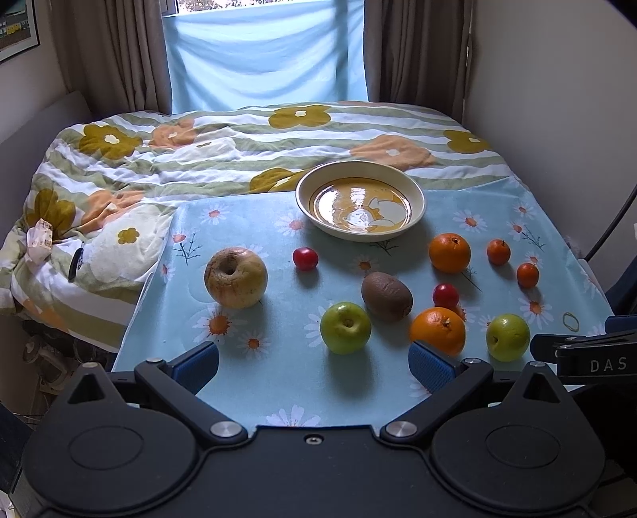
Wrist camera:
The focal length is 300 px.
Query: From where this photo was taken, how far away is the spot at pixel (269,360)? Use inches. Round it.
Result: Around 12in
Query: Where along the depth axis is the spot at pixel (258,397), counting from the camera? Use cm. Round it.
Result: Around 28cm
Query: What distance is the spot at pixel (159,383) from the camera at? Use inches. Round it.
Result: Around 3in
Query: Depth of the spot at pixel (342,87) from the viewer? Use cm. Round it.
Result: Around 145cm
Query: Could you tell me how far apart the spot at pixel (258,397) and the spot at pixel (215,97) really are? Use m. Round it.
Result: Around 1.69m
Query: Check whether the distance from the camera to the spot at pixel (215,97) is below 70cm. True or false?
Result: False
